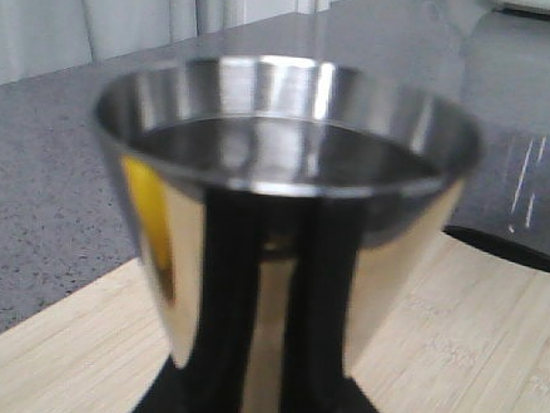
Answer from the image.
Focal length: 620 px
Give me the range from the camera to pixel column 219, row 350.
0.072 metres.
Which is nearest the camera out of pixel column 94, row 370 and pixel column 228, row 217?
Pixel column 228, row 217.
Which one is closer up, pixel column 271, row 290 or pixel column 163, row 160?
Pixel column 271, row 290.
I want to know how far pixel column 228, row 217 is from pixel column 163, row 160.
0.037 metres.
